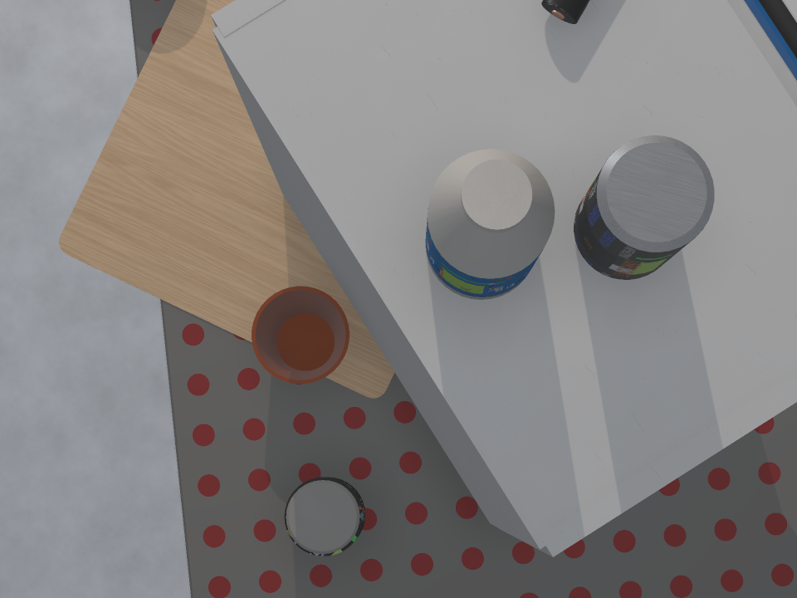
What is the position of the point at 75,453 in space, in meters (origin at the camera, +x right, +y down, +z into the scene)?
(-0.366, 0.175, 2.308)

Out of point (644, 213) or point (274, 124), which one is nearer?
point (644, 213)

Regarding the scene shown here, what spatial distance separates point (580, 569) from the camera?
1.638 metres

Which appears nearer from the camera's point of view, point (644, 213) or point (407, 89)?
point (644, 213)

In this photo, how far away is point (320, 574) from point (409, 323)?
63.9 centimetres

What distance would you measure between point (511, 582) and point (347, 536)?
17.6 centimetres

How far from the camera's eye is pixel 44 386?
2.315 m

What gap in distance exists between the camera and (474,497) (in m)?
1.610

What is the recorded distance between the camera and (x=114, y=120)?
2.342m

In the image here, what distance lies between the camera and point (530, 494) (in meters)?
1.031

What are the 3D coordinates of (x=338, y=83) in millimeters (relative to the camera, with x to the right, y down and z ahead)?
(-31, -111, 1050)

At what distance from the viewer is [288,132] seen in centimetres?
104.7

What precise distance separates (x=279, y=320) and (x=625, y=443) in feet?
2.094

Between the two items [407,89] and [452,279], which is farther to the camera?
[407,89]

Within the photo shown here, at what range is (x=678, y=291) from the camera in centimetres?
103.9

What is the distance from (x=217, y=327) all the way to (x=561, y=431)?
2.183 ft

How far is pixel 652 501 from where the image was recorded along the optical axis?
5.388 ft
